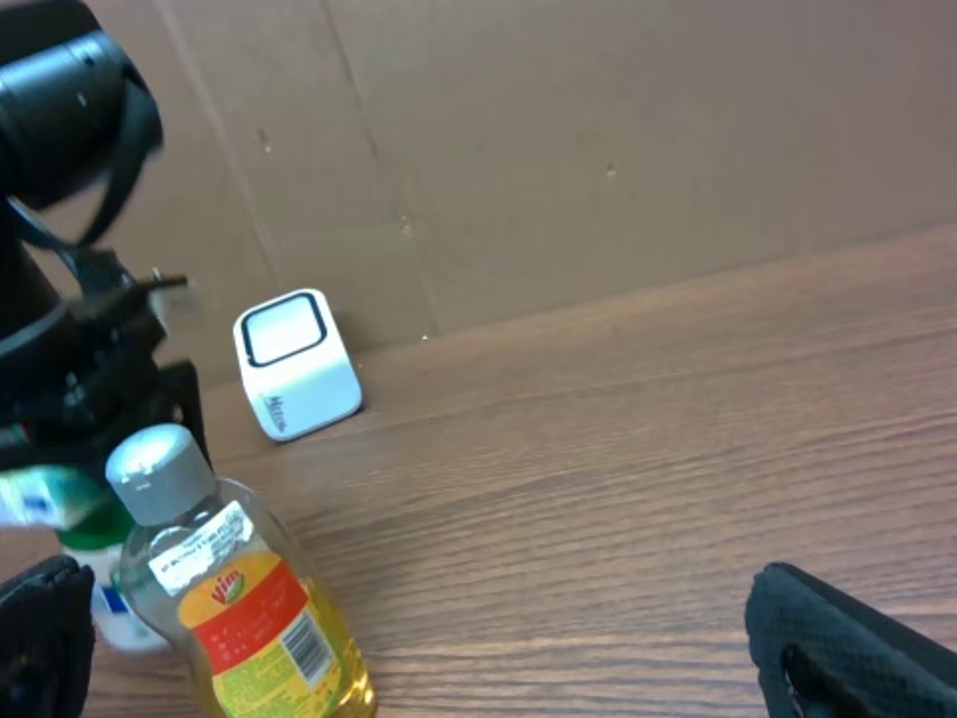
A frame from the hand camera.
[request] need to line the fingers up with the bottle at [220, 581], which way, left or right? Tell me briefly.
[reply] From what I can see, left.
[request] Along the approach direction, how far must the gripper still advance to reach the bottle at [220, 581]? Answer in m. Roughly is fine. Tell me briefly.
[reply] Around 0.10 m to go.
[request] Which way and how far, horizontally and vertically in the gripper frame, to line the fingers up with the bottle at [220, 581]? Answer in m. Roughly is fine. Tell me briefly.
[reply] Shift 0.08 m left and 0.09 m down.
